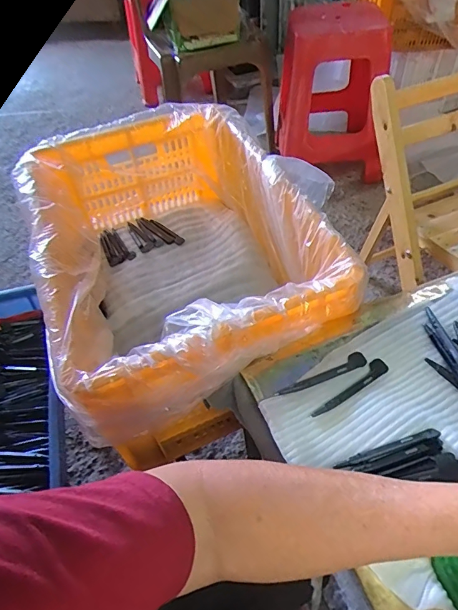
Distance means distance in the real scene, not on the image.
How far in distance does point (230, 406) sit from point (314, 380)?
0.092 m

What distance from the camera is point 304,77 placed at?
118.1cm

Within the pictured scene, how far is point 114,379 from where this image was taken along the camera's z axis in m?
0.409

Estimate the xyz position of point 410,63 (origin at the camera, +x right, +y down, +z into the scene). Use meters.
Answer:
(0.602, -0.800, 1.417)

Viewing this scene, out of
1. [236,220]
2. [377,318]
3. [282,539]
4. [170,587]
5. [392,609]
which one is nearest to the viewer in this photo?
[170,587]

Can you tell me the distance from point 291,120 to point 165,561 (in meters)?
1.276

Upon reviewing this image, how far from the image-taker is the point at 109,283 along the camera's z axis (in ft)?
2.315

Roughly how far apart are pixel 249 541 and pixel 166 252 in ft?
1.830

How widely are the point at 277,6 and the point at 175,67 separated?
761 millimetres

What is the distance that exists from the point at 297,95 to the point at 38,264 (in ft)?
3.317

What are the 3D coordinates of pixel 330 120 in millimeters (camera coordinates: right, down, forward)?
(361, -658, 1523)

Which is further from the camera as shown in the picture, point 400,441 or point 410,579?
point 400,441

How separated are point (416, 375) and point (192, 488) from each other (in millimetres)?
261

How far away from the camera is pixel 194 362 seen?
43.0cm

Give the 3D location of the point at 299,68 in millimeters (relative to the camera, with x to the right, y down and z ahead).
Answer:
(191, -644, 1166)

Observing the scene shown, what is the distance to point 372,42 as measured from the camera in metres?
1.138

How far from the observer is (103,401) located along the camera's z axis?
1.382ft

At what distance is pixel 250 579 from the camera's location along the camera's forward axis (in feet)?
0.918

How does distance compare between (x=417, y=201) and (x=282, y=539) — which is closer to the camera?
(x=282, y=539)

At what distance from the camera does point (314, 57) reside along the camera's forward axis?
3.713 feet

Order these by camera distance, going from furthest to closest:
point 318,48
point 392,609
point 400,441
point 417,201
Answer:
point 318,48 → point 417,201 → point 400,441 → point 392,609

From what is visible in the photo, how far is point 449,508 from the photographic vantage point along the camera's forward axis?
0.255m

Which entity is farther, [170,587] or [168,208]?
[168,208]
